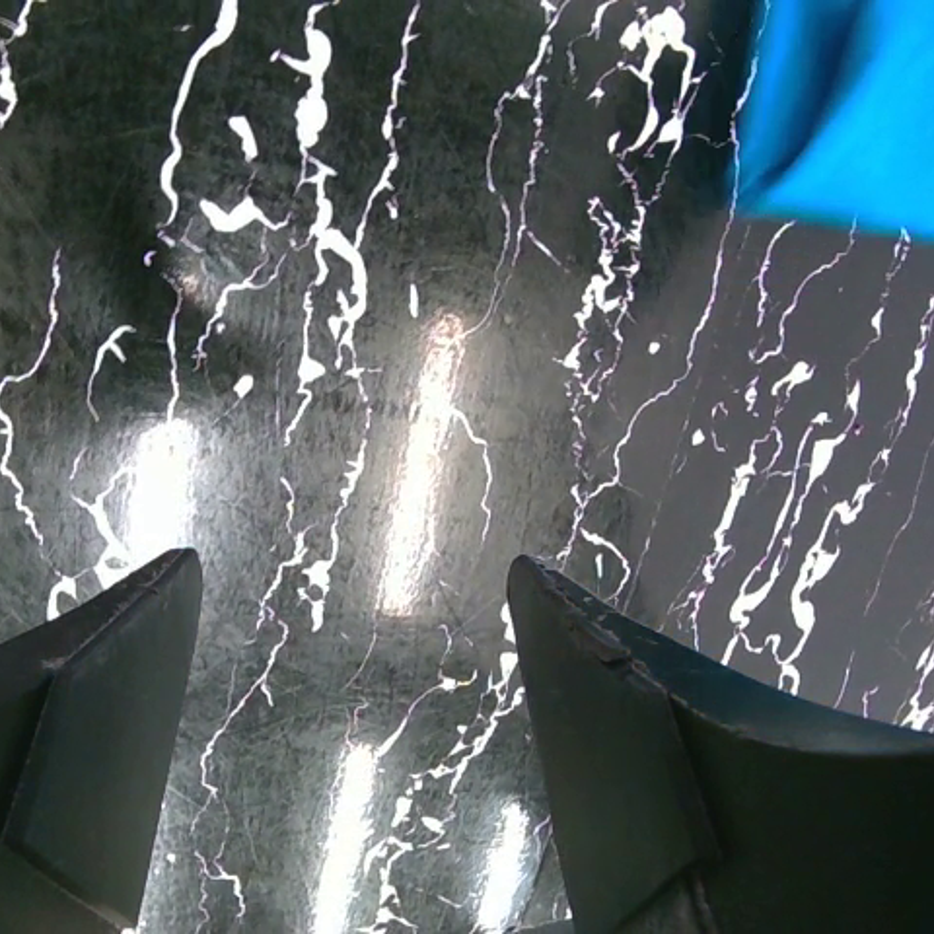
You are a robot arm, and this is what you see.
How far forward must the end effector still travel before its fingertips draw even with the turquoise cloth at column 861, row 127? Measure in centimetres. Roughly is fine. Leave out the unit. 19
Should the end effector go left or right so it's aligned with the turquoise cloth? right
